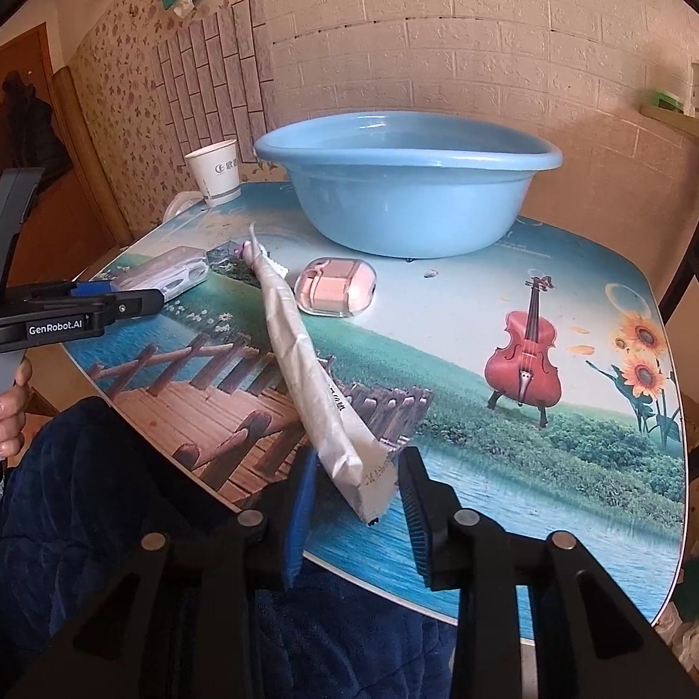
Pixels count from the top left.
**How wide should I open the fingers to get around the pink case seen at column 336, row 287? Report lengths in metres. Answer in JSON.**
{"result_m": 0.05}

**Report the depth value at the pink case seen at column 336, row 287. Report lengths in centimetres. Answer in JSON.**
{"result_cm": 19}

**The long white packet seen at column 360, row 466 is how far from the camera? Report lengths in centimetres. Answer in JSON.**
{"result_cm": 12}

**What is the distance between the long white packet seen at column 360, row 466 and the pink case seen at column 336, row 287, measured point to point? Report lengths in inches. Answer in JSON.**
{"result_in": 4}

